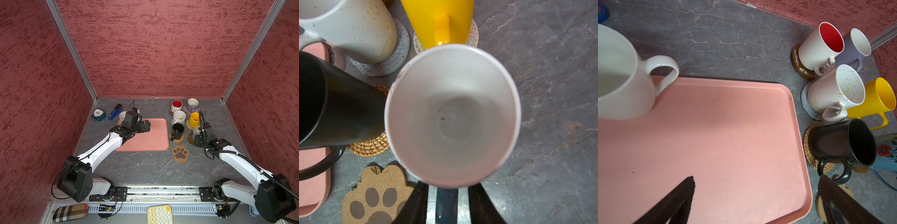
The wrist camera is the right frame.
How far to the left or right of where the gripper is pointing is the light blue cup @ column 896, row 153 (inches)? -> 11.3 inches to the right
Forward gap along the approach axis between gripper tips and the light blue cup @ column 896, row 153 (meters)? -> 0.129 meters
